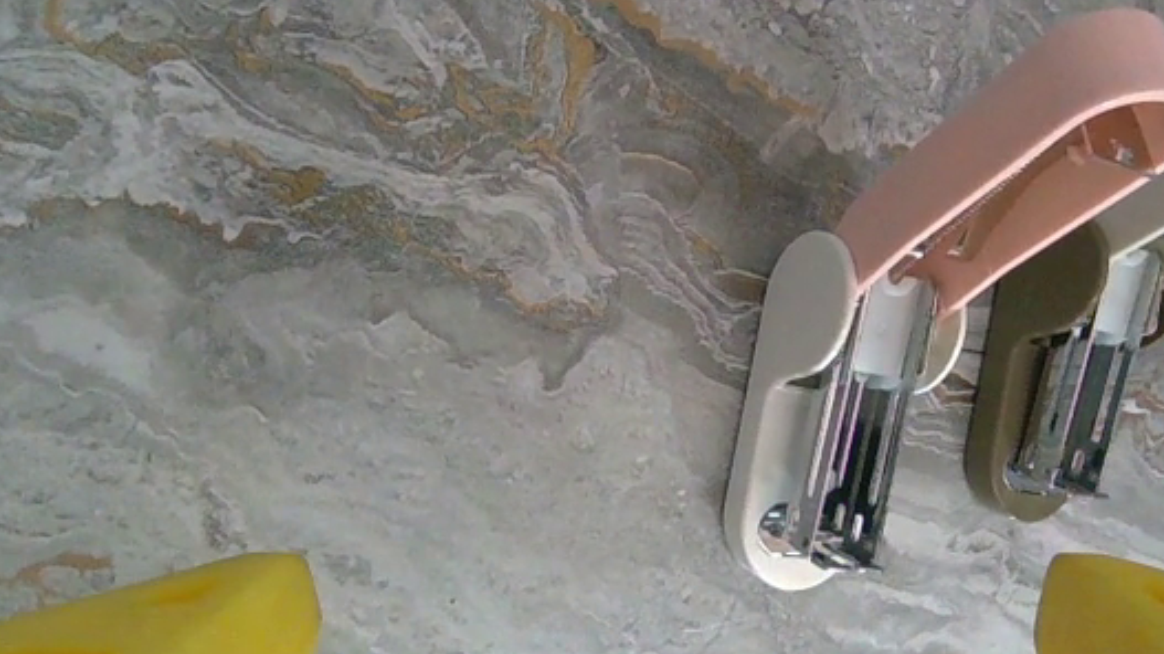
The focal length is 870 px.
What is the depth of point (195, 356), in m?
0.127
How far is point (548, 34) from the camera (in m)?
0.146
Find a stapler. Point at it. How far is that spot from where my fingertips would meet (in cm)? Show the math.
Where the fingertips would meet: at (676, 603), depth: about 9.3 cm
Stapler: at (1098, 109), depth: about 10.9 cm
Forward = object depth - fingertip depth = 10.9 - 9.3 = 1.6 cm
Right of the fingertips: about 5.3 cm
Down from the fingertips: about -5.6 cm
Straight-line distance = sqrt(forward^2 + right^2 + down^2) = sqrt(1.6^2 + 5.3^2 + (-5.6)^2) = 7.9 cm
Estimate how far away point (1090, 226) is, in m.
0.170
